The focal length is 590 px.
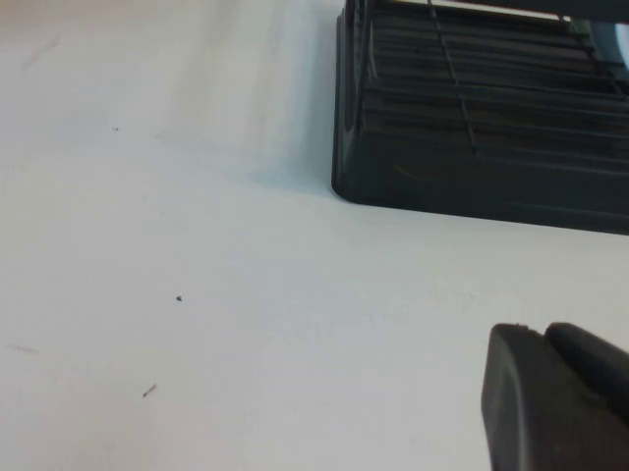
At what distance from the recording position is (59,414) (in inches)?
9.83

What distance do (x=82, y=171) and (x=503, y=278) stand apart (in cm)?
26.3

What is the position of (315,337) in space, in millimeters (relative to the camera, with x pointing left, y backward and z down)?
(-4, -288, 45)

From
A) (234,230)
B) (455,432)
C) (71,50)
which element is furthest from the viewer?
(71,50)

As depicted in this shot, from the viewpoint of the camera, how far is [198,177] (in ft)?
1.250

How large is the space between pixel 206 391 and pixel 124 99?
0.270 metres

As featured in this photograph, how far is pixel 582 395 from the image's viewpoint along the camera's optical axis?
8.4 centimetres

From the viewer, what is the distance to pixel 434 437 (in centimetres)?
25.0

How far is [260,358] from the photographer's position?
27.7 cm

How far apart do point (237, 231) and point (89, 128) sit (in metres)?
0.150

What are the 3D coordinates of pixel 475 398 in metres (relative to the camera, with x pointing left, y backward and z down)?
(-0.074, -0.267, 0.069)

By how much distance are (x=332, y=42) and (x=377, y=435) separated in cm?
40.1

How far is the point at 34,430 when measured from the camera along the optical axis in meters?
0.244

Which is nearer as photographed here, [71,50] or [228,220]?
[228,220]

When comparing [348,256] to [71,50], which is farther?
[71,50]

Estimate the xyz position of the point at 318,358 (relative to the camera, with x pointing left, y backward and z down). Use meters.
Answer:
(-0.005, -0.278, 0.054)

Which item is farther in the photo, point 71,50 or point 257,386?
point 71,50

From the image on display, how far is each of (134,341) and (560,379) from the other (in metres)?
0.228

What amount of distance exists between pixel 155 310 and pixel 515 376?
23.2 centimetres

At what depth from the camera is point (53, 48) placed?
507 millimetres

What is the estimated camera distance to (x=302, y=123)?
0.438 m

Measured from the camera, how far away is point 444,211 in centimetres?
37.2

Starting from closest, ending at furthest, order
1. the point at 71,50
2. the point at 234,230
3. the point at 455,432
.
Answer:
the point at 455,432 → the point at 234,230 → the point at 71,50
